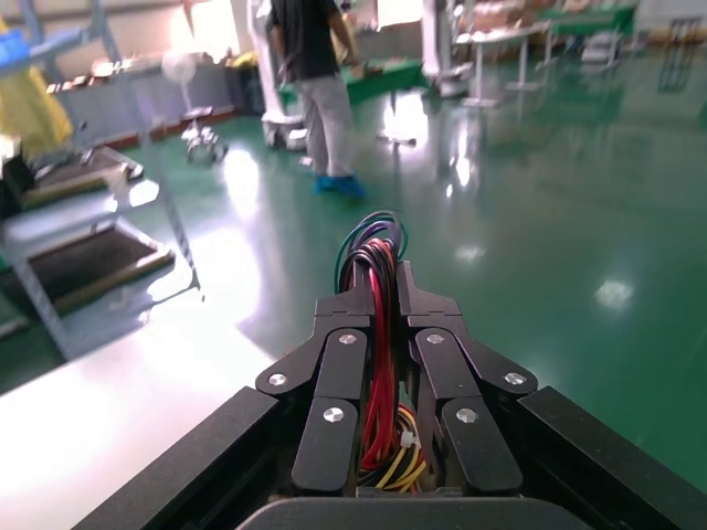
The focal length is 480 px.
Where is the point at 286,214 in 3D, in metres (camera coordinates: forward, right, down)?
(3.320, -0.460, -0.345)

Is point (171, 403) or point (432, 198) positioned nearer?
point (171, 403)

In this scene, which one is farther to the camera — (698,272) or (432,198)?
(432,198)

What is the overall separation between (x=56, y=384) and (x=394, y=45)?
7.017 meters

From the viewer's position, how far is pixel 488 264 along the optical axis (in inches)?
97.14

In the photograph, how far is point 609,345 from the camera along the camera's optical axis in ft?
6.040

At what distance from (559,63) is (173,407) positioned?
7835 mm

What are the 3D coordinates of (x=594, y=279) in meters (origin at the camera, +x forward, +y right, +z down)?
(2.229, 1.119, 0.069)

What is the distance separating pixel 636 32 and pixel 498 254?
6.491 m

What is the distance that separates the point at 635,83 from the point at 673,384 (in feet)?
17.448

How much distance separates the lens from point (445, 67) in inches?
244.53

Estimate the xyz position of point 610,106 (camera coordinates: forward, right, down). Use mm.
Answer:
(4896, 2612, -1614)

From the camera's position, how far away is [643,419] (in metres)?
1.530

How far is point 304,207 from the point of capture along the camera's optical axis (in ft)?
11.160

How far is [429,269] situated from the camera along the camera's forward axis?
2.496 metres

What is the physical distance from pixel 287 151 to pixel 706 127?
363.8 centimetres

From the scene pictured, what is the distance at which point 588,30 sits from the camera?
22.651 feet

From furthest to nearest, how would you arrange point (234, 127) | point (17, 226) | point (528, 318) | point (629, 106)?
point (234, 127) > point (629, 106) > point (528, 318) > point (17, 226)

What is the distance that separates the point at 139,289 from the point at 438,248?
155.8cm

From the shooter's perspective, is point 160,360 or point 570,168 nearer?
point 160,360

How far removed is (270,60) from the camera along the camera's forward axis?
14.566 feet

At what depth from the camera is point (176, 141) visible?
576.9cm

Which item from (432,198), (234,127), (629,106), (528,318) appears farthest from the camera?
(234,127)
